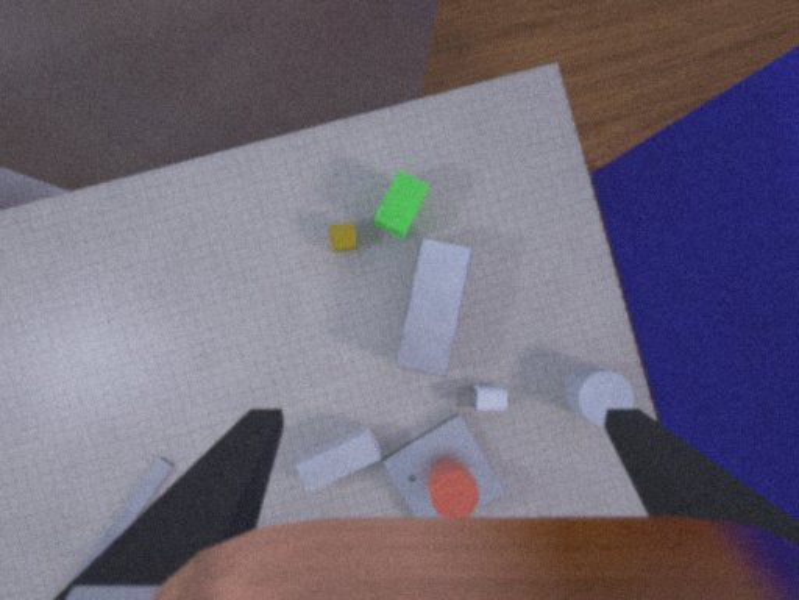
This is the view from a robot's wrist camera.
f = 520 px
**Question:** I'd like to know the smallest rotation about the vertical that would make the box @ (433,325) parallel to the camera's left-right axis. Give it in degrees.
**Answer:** 79 deg

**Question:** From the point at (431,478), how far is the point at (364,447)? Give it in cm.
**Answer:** 5.2 centimeters

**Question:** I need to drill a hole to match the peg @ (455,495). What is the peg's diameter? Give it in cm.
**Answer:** 3.3 centimeters

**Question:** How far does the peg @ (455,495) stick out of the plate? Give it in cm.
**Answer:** 2.4 centimeters

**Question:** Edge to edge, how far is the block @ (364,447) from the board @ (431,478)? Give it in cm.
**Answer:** 0.6 centimeters

